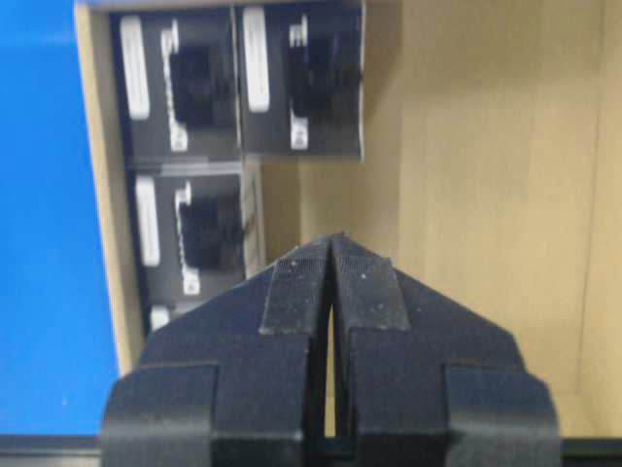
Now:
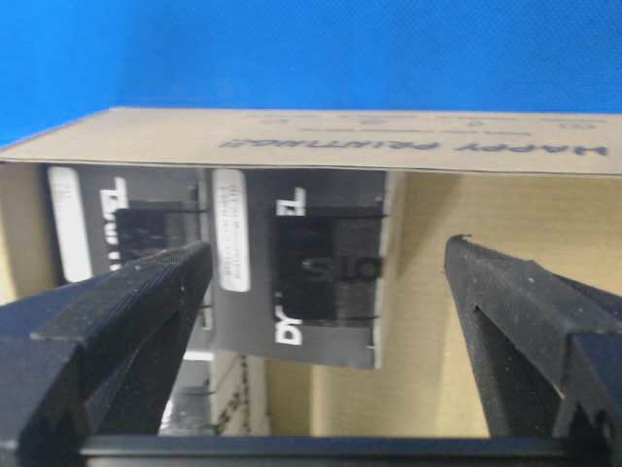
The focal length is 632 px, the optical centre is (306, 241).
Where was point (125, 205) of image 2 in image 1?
[178, 49]
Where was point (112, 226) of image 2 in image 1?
[167, 66]
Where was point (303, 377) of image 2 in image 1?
[295, 223]
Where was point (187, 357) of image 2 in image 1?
[222, 169]
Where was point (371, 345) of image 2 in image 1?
[358, 141]
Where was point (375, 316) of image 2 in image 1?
[359, 118]
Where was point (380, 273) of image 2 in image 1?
[360, 84]
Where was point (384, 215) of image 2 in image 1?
[362, 37]
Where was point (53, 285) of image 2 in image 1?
[118, 122]
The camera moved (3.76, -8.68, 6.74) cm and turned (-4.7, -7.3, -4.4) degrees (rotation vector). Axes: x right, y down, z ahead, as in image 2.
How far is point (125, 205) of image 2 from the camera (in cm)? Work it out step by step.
Same point in image 1: (178, 49)
Lens distortion: small
Corrected for the turn = (178, 49) rotated by (4.7, 7.3, 4.4) degrees = (275, -12)
Parallax in y = -12 − 205 = -217 px
Pixels from centre = -12 − 241 = -253 px
Depth = (focal length × move down − pixels from centre × move ahead) ÷ parallax = (632 × (-8.68) − (-253) × 6.74) ÷ (-217) = (-5485.76 − (-1705.22)) ÷ (-217) = -3780.54 ÷ (-217) = 17.4 cm
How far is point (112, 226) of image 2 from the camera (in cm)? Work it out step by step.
Same point in image 1: (167, 66)
Lens distortion: small
Corrected for the turn = (167, 66) rotated by (4.7, 7.3, 4.4) degrees = (263, 5)
Parallax in y = 5 − 226 = -221 px
Pixels from centre = 5 − 241 = -236 px
Depth = (focal length × move down − pixels from centre × move ahead) ÷ parallax = (632 × (-8.68) − (-236) × 6.74) ÷ (-221) = (-5485.76 − (-1590.64)) ÷ (-221) = -3895.12 ÷ (-221) = 17.6 cm
